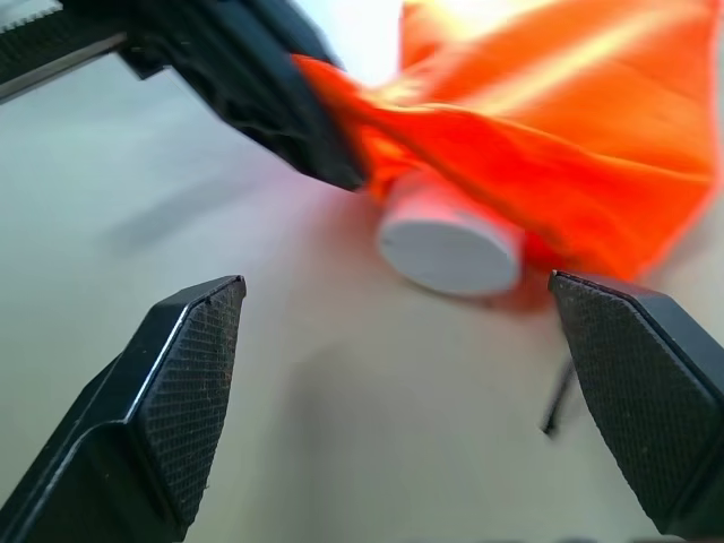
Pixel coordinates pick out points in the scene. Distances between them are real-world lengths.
Operator: Could you work out the distance between the point at (x=436, y=247) and the point at (x=190, y=505)? Round it.
Robot: Estimated: 8cm.
Operator: What's the z-distance of the point at (x=489, y=178) from the camera? Round it.
Robot: Roughly 11cm from the viewpoint.
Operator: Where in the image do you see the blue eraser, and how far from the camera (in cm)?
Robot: I'd need a view that shows the blue eraser, and this one doesn't.
Operator: Give the depth of the white tube near (x=451, y=242) relative to the camera. Round it.
Robot: Estimated at 11cm.
